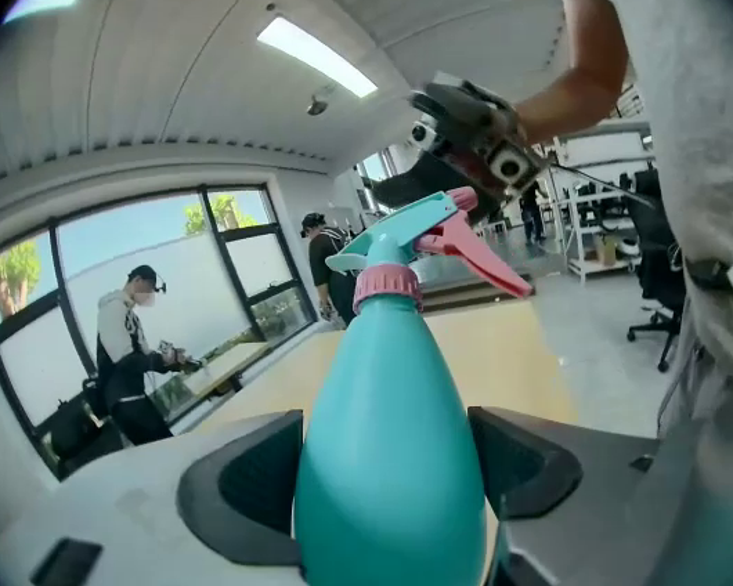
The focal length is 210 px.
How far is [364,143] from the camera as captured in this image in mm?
2910

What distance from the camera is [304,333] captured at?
9.273 feet

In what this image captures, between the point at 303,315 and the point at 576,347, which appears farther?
the point at 303,315

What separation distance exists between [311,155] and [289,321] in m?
2.56

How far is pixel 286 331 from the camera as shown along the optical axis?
2750 mm

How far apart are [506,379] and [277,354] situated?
244.9 cm

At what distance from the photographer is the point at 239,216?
2.42 metres

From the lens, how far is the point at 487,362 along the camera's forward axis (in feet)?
1.24

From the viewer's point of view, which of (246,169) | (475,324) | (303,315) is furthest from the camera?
(303,315)

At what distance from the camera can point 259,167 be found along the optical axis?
7.755 ft

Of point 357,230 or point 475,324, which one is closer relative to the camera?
point 475,324

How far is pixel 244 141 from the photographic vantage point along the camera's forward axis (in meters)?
2.01

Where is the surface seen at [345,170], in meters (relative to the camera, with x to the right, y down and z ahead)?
(-0.384, -2.076, 3.322)

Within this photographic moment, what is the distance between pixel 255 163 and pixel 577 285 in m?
4.21

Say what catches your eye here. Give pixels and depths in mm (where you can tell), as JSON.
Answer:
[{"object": "windows", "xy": [186, 289]}, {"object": "bottle", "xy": [387, 481], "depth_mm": 51}]

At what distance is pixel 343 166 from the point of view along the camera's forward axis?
329.4 centimetres

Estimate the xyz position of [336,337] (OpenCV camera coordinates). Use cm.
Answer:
(-13.5, 20.1, 92.7)

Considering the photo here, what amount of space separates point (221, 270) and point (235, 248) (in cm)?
32.0
